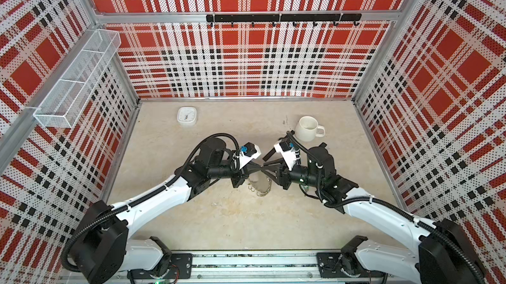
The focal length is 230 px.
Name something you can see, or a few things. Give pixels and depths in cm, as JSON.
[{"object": "black hook rail", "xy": [274, 18], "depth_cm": 92.2}, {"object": "white wire mesh basket", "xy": [59, 109], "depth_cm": 69.0}]
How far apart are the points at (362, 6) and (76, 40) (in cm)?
108.4
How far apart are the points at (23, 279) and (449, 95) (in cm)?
133.4
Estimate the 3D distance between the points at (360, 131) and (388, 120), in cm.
12.5
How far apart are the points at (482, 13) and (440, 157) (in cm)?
43.4
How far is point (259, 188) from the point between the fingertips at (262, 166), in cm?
16.8
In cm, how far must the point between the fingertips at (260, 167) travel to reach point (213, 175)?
17.4
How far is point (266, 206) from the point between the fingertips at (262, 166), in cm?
19.9
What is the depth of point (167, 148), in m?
1.055
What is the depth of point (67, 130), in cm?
78.8
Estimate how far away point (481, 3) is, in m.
0.638
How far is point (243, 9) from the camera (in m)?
0.919
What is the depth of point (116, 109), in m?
1.104
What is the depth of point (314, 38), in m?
1.030
